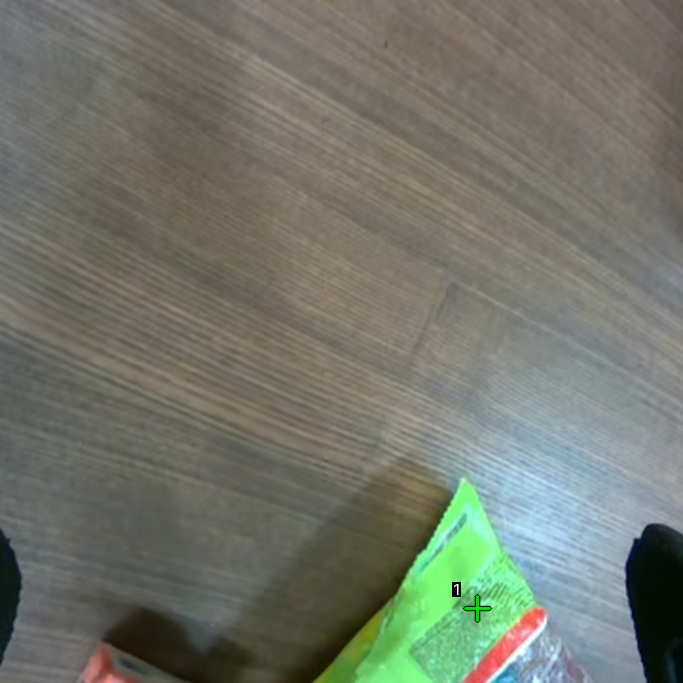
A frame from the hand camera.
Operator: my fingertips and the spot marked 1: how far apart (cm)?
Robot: 19.8
